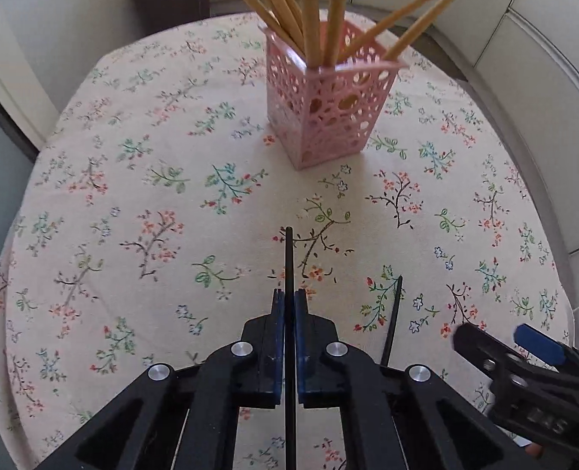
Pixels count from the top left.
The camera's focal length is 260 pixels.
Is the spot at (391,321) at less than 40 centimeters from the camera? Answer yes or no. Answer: yes
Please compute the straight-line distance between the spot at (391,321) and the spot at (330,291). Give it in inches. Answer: 2.0 inches
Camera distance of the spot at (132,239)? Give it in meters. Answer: 0.183 meters
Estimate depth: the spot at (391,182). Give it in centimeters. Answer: 21.8 centimeters
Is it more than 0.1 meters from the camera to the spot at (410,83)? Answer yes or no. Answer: yes
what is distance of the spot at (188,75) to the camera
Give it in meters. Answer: 0.255 meters
